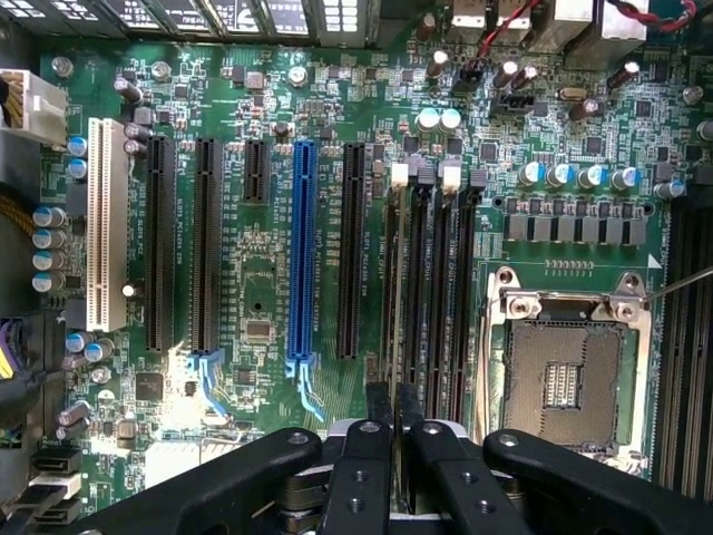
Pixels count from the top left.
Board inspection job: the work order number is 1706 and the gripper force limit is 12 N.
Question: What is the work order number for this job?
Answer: The work order number is 1706.

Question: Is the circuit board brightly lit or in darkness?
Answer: Brightly lit.

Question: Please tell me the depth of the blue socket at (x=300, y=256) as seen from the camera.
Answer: 7.2 inches

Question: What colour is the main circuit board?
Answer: The circuit board is green.

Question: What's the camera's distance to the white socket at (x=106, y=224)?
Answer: 6.8 inches

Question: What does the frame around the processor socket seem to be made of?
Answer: It seems to be made of metal.

